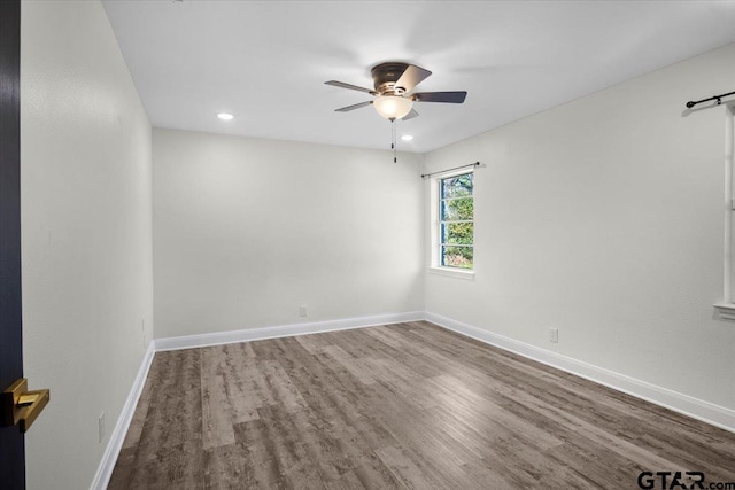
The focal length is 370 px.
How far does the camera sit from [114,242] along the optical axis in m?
2.25

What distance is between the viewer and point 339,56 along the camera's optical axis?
2.52m

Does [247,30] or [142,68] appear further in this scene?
[142,68]

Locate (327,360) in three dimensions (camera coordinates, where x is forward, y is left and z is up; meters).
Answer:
(3.79, 0.41, -1.19)

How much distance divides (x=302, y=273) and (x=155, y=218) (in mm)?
1814

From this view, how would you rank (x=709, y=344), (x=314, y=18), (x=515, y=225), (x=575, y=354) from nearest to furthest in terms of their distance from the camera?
(x=314, y=18)
(x=709, y=344)
(x=575, y=354)
(x=515, y=225)

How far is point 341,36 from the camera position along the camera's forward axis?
2275 mm

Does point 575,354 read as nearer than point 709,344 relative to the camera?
No

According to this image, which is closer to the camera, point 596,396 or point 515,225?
point 596,396

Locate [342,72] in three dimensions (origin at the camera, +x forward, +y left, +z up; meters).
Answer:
(2.76, 0.18, 1.29)

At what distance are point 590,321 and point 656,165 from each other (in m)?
1.38

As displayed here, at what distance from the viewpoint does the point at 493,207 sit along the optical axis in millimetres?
4340

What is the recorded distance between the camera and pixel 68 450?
4.54ft

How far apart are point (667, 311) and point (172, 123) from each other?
484 cm

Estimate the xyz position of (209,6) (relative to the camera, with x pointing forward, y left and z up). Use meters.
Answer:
(1.99, 0.85, 1.29)

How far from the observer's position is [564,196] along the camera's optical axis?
3.49 m

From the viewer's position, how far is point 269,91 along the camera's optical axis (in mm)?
3119

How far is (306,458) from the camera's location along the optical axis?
2129 millimetres

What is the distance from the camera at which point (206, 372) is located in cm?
350

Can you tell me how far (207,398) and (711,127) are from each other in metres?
4.14

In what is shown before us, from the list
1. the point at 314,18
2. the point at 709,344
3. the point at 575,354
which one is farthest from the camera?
the point at 575,354

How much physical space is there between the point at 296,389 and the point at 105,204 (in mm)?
1964

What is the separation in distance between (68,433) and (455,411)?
2245 millimetres
